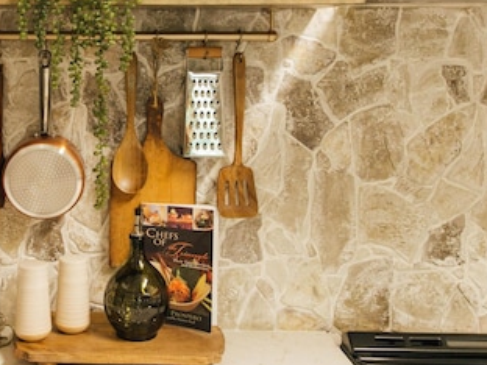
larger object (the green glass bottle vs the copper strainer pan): The copper strainer pan.
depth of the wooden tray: 7 ft.
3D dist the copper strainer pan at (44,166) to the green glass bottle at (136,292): 1 ft.
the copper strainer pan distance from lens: 7 ft.
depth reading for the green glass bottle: 7 ft.
